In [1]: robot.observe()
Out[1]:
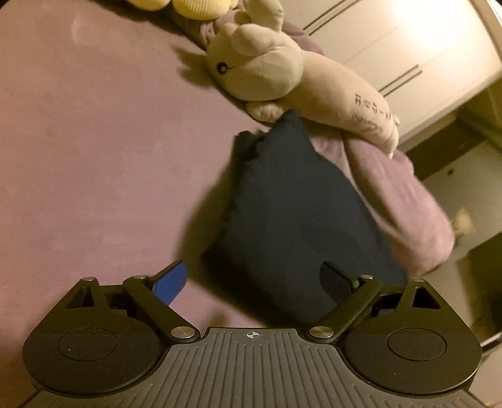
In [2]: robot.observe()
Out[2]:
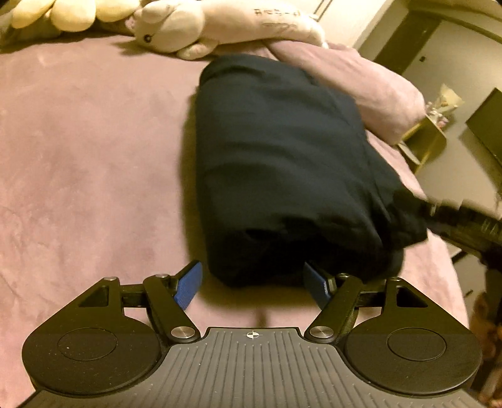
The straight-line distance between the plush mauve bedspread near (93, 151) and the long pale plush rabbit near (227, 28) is 0.484 m.
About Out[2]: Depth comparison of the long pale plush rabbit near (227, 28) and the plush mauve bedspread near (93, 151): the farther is the long pale plush rabbit.
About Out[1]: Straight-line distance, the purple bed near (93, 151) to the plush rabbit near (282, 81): 0.331 m.
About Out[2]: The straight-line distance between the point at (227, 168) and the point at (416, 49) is 3.622 m.
